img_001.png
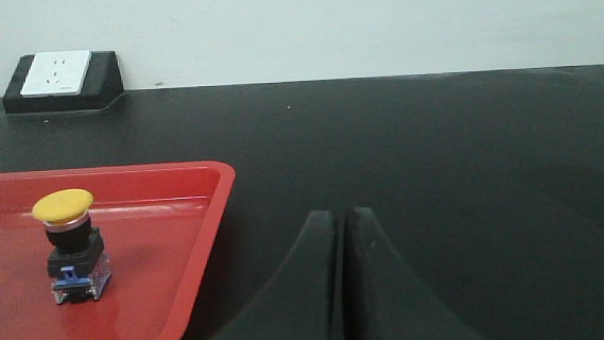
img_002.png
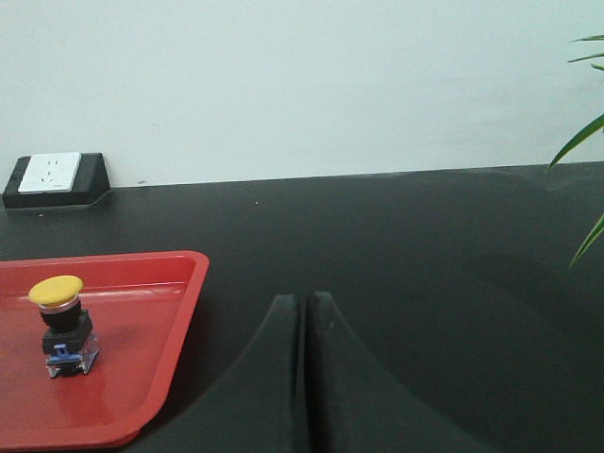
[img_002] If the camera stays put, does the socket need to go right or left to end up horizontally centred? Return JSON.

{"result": "right"}

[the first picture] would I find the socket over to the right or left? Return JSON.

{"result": "left"}

